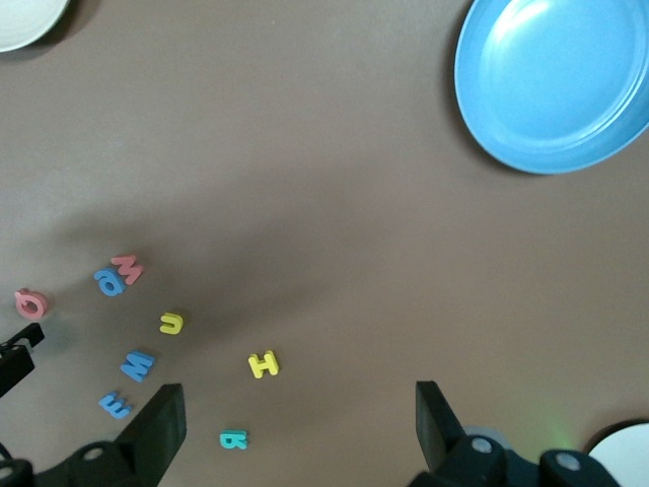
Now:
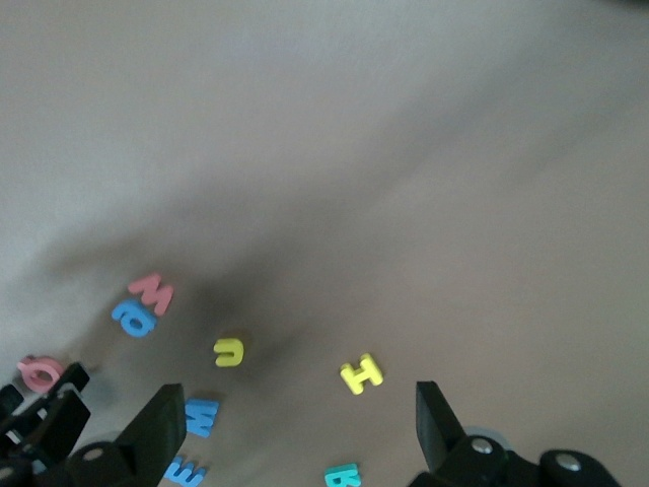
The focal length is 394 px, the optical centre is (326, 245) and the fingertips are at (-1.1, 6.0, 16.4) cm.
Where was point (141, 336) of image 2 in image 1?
[111, 296]
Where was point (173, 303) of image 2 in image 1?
[141, 279]
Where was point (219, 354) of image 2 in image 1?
[163, 323]
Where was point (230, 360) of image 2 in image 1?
[171, 330]
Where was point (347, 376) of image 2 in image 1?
[252, 363]
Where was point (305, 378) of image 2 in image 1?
[222, 357]
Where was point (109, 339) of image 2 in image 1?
[87, 292]
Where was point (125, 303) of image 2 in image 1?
[105, 270]
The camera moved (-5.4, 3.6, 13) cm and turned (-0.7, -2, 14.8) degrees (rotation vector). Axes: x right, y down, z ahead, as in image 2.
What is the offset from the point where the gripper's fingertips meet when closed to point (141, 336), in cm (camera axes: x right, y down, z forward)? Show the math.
In image 1: (111, 296)
Lens distortion: small
Without the rotation = (111, 296) rotated by (0.7, 2, -14.8) degrees = (148, 341)
Disparity in x = 148 − 141 = 7 px, too small to triangulate
Depth ≈ 33.2 cm
Right of the camera ≈ -15.8 cm
Down from the camera ≈ 7.8 cm
Offset = (right, down, depth) − fingertips = (-15.8, 7.8, 33.2) − (-1.1, 6.0, 16.4) = (-14.7, 1.8, 16.8) cm
Would closing now pinch that exact spot? no
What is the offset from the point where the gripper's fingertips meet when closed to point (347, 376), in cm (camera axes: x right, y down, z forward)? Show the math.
In image 1: (252, 363)
Lens distortion: small
Without the rotation = (252, 363) rotated by (0.7, 2, -14.8) degrees = (298, 370)
Disparity in x = 298 − 347 = -49 px
Pixels from centre = 298 − 326 = -28 px
Depth = (focal length × move right − pixels from centre × move ahead) ÷ disparity = (394 × (-5.4) − (-28) × 13) ÷ (-49) = (-2127.6 − (-364)) ÷ (-49) = -1763.6 ÷ (-49) = 36.0 cm
Right of the camera = (x − centre x) × depth ÷ focal length = (347 − 326) × 36.0 ÷ 394 = 1.9 cm
Down from the camera = (y − centre y) × depth ÷ focal length = (376 − 245) × 36.0 ÷ 394 = 12.0 cm
Offset = (right, down, depth) − fingertips = (1.9, 12.0, 36.0) − (-1.1, 6.0, 16.4) = (3.0, 6.0, 19.6) cm
Would closing now pinch that exact spot? no
